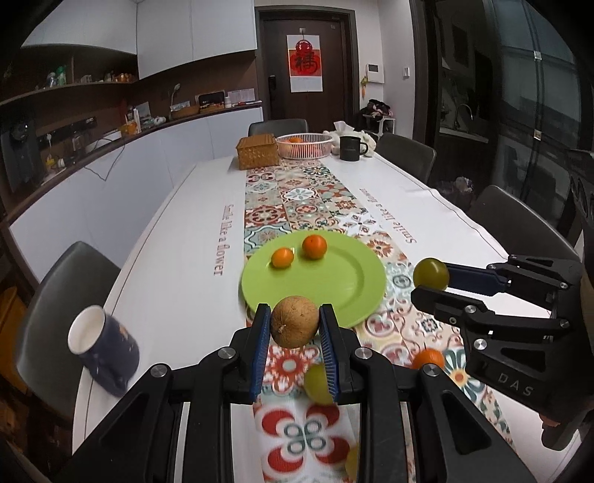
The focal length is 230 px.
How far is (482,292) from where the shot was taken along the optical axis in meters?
0.116

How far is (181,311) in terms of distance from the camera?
0.317 metres

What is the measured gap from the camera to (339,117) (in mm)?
2113

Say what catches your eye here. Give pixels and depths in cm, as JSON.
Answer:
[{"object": "red poster", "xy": [305, 63], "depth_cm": 169.7}, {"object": "brown fruit", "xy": [295, 321], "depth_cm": 10.7}, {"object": "long table", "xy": [178, 230], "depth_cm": 50.9}, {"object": "green plate", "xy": [345, 294], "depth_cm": 32.3}]

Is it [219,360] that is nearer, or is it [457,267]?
[219,360]

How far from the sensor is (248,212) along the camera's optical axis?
0.545m

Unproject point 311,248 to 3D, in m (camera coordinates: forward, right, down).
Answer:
(0.370, 0.027, -0.007)

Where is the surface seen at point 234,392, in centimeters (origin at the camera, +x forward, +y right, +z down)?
(6.4, -2.0, 4.6)

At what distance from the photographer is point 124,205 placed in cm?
102.1

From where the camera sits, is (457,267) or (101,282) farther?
(101,282)

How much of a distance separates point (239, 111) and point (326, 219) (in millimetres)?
1580

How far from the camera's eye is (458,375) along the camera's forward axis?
0.659 ft

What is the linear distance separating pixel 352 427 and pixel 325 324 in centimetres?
17.5

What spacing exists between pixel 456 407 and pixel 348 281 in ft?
0.982

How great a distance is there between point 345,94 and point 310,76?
1.337ft

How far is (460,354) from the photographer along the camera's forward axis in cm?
22.3

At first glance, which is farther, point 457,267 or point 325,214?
point 325,214

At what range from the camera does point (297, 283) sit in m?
0.347
